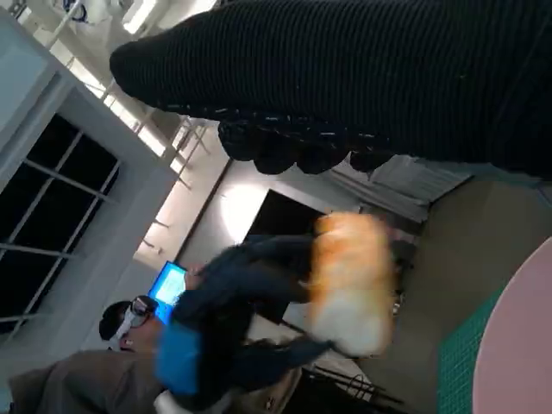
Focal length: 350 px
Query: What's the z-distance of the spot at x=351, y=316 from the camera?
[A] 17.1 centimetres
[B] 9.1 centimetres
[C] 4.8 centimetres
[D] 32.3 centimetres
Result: A
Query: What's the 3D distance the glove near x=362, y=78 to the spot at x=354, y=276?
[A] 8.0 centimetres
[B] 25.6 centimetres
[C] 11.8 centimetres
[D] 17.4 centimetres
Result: C
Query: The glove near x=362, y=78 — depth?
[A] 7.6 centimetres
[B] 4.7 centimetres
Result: A
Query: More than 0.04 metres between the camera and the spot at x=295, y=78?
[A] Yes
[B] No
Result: A
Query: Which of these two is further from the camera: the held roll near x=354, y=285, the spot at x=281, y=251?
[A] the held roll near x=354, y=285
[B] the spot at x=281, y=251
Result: B
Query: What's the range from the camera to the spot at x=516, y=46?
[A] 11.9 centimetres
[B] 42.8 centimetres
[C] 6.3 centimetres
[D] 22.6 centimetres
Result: C
